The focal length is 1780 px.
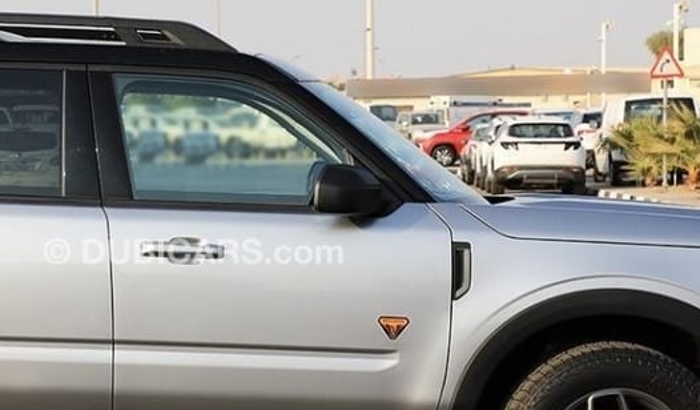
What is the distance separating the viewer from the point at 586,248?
19.9ft

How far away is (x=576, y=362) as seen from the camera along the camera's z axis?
601 cm

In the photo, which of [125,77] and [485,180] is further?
[485,180]

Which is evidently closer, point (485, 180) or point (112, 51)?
point (112, 51)

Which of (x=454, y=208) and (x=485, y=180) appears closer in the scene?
(x=454, y=208)

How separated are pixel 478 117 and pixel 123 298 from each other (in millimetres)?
37689

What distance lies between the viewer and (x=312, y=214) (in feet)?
19.5

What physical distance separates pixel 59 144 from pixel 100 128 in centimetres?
15

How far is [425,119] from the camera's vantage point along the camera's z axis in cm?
6137

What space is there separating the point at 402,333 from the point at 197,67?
3.76ft

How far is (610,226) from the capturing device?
6.14m

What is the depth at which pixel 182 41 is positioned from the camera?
6204 mm

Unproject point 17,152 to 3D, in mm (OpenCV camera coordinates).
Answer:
(-1134, -181, 6036)

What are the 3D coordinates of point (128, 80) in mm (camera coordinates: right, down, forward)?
(-759, -428, 6095)

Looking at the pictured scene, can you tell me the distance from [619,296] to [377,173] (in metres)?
0.90

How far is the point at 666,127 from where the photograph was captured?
3270cm

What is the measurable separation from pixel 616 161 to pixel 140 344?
103 feet

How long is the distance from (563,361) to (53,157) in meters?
1.85

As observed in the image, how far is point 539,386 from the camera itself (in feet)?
19.6

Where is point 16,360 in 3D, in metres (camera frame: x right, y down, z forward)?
(-1.11, 0.52, 5.87)

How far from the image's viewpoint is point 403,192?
606 cm
